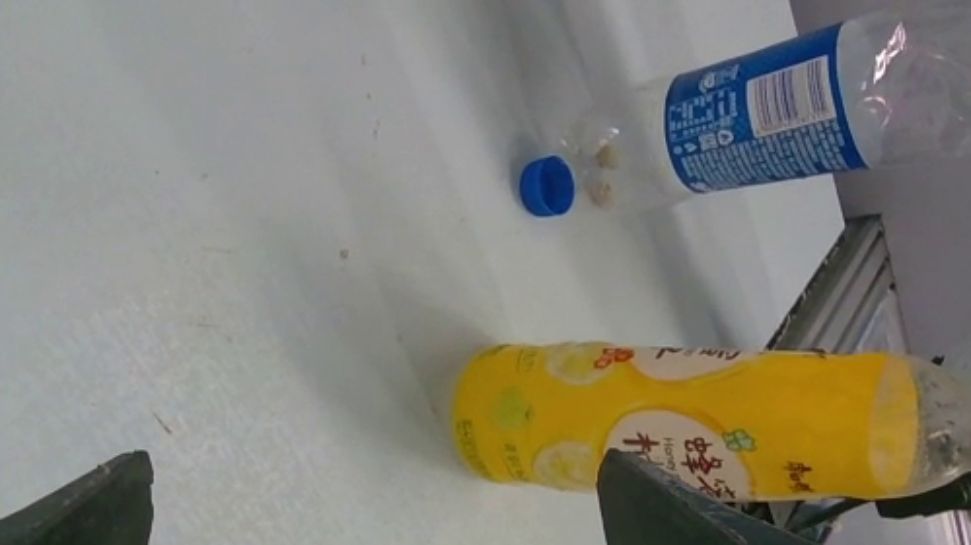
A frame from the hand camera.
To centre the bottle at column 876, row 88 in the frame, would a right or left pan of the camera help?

right

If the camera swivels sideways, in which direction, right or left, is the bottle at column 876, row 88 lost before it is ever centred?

left

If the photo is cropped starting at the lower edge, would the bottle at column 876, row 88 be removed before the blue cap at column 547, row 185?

no

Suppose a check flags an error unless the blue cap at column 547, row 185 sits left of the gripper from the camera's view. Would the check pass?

no

